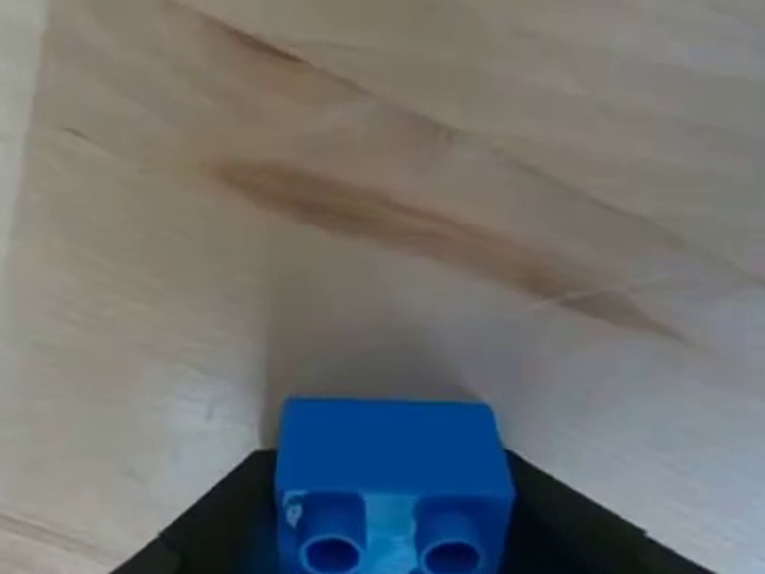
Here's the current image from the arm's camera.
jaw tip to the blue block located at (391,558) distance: 2.2 cm
